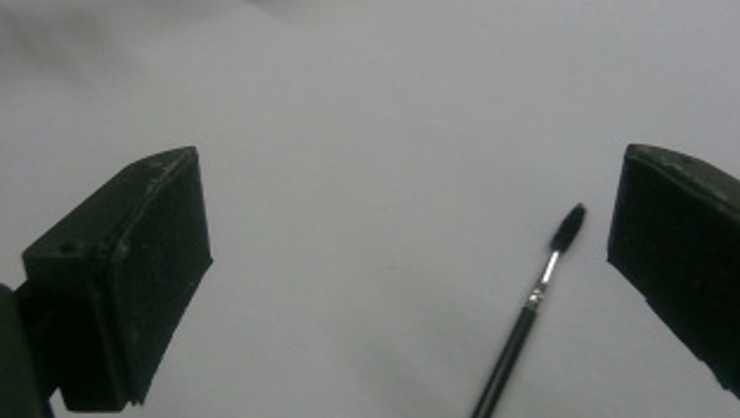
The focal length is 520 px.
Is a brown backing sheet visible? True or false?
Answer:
false
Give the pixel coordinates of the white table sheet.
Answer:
381,83
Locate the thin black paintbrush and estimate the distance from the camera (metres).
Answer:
516,338, 0.180 m
